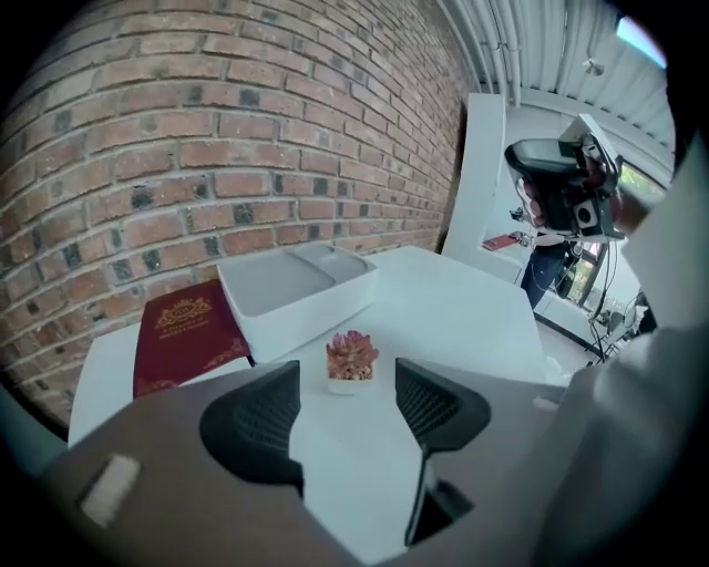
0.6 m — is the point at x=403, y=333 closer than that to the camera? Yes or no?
yes
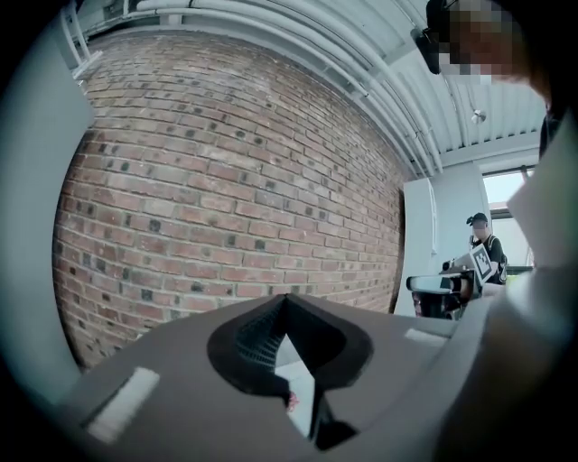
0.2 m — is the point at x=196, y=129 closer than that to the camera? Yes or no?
no
